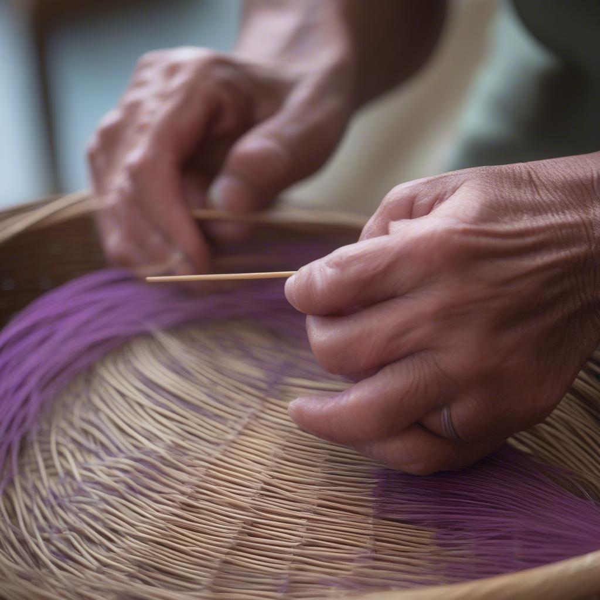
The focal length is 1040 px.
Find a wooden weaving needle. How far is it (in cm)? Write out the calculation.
Pixel: (221, 276)
Opposite edges: (146, 280), (295, 272)
Apparent size = sqrt((295 - 146)**2 + (280 - 272)**2) = 149 px
Real size ~ 5.0 cm
Distance from the camera = focal length * real size / apparent size = 1040 * 5.0 / 149 = 34.9 cm
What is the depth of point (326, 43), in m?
0.495
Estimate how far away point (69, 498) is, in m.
0.353
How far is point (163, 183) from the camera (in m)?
0.422
